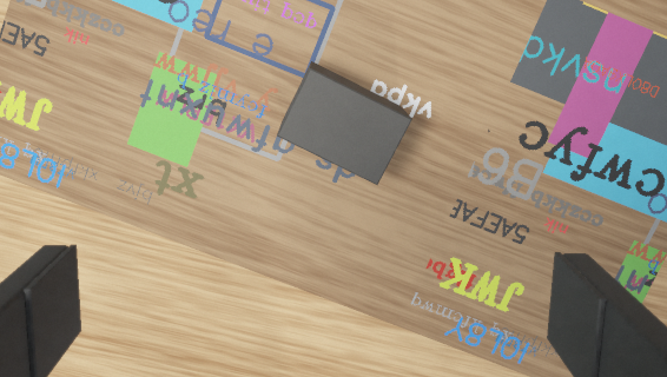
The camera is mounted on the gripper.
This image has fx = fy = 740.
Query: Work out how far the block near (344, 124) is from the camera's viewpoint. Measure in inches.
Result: 15.1
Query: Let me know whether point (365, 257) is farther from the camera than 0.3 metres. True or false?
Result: True.
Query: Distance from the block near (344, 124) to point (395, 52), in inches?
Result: 3.0
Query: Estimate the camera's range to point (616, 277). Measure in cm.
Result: 47.1
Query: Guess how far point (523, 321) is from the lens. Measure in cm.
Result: 47.7
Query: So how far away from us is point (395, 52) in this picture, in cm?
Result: 43.7
